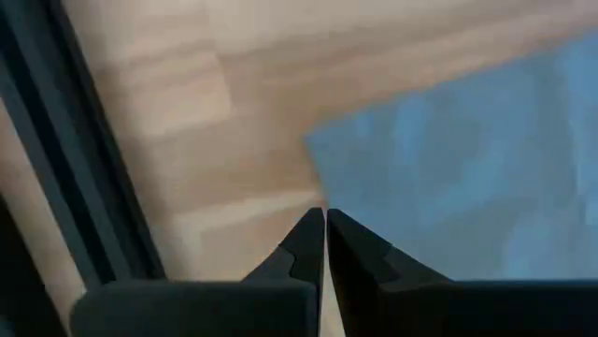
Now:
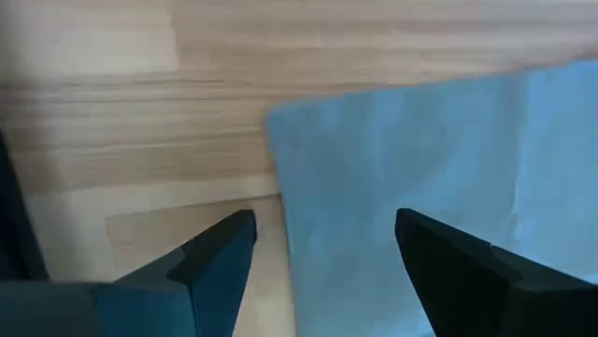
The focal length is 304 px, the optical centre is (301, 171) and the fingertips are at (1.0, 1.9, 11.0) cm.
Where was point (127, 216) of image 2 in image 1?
[215, 229]
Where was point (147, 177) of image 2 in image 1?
[225, 197]
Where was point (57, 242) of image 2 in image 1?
[171, 254]
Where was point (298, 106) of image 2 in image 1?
[330, 124]
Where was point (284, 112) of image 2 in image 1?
[318, 132]
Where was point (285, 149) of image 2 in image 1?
[326, 163]
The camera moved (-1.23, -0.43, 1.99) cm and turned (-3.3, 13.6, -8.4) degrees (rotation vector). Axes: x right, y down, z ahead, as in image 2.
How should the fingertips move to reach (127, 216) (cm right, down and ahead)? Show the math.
Match in image 1: (215, 229)
Lens distortion: small
With the camera's turn undone = (215, 229) rotated by (3.3, -13.6, 8.4) degrees = (124, 196)
Disparity in y = 196 - 216 = -20 px
Pixels from centre = 196 - 171 = 25 px
Depth = (focal length * move down - pixels from centre * move ahead) / disparity = (304 * (-0.43) - 25 * 1.99) / (-20) = (-130.72 - 49.75) / (-20) = -180.47 / (-20) = 9.0 cm
Right of the camera = (x - centre x) * depth / focal length = (127 - 301) * 9.0 / 304 = -5.2 cm
Down from the camera = (y - centre y) * depth / focal length = (216 - 171) * 9.0 / 304 = 1.3 cm
From the fingertips = (right, down, depth) - fingertips = (-5.2, 1.3, 9.0) - (1.0, 1.9, 11.0) = (-6.2, -0.6, -2.0) cm
Is that point where the fingertips would close? no
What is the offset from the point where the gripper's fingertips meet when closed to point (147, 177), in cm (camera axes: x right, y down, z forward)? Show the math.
Match in image 1: (225, 197)
Lens distortion: small
With the camera's turn undone = (225, 197) rotated by (3.3, -13.6, 8.4) degrees = (140, 163)
Disparity in y = 163 - 177 = -14 px
Pixels from centre = 163 - 171 = -8 px
Depth = (focal length * move down - pixels from centre * move ahead) / disparity = (304 * (-0.43) - (-8) * 1.99) / (-14) = (-130.72 - (-15.92)) / (-14) = -114.8 / (-14) = 8.2 cm
Right of the camera = (x - centre x) * depth / focal length = (147 - 301) * 8.2 / 304 = -4.2 cm
Down from the camera = (y - centre y) * depth / focal length = (177 - 171) * 8.2 / 304 = 0.2 cm
From the fingertips = (right, down, depth) - fingertips = (-4.2, 0.2, 8.2) - (1.0, 1.9, 11.0) = (-5.2, -1.7, -2.8) cm
Is that point where the fingertips would close? no
